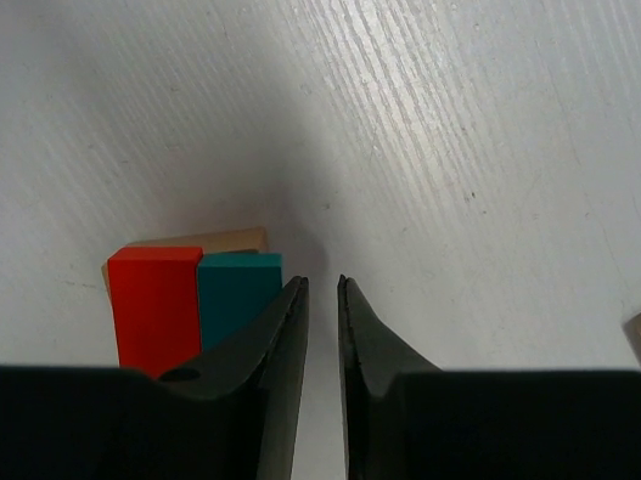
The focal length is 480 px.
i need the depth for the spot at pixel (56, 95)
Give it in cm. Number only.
16.0
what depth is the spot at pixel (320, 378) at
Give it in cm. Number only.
19.3
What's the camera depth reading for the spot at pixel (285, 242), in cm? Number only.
17.6
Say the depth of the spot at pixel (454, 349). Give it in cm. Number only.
19.1
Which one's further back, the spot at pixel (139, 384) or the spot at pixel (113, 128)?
spot at pixel (113, 128)
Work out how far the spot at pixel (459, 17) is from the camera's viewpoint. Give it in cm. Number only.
15.5
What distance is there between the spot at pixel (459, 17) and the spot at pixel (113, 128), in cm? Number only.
12.2
